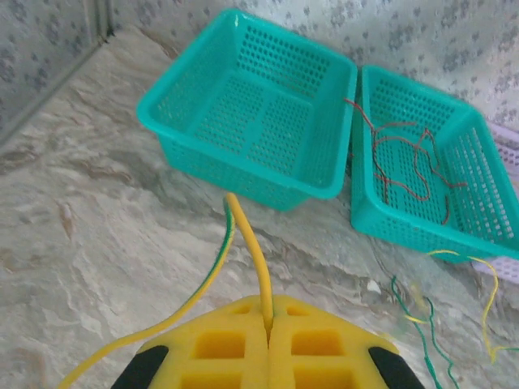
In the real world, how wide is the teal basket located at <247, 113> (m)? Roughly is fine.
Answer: Just about 0.26 m.
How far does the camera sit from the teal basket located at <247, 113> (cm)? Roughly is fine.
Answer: 57 cm.
